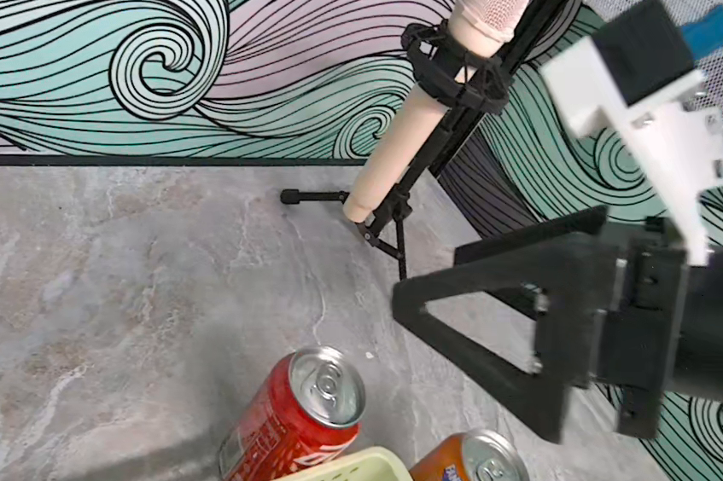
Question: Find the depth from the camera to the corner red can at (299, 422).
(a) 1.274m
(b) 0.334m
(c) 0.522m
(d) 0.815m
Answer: b

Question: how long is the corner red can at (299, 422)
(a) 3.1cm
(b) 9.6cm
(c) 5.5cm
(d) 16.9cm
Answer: b

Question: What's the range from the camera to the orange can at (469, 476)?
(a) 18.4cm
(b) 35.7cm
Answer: b

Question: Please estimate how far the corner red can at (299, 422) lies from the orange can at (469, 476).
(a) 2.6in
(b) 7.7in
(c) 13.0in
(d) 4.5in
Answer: d

